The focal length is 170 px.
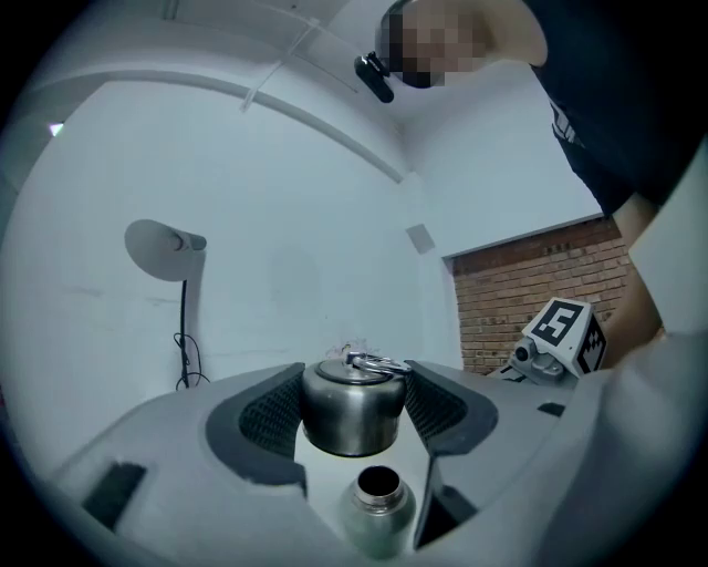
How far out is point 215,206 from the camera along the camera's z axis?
1.455ft

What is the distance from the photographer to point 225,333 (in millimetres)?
420

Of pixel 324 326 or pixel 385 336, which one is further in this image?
pixel 385 336

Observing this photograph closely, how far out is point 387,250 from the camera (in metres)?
1.003

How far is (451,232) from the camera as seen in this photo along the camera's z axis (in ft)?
3.607

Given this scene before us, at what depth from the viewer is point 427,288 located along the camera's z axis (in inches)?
46.26

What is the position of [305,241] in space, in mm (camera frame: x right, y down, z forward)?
(-196, -173, 656)

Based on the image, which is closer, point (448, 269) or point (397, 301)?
point (397, 301)

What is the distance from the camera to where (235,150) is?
1.621ft

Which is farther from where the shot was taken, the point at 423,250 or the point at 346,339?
the point at 423,250

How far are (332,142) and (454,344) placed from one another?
1.655m

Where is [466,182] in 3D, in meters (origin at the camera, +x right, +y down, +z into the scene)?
(0.856, -0.777, 1.007)

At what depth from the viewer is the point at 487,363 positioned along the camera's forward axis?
3.107 feet

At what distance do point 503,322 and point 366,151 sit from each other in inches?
60.83

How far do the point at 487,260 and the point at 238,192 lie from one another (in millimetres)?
1512

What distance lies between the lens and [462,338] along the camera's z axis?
3.674 ft

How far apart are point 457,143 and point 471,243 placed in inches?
36.36
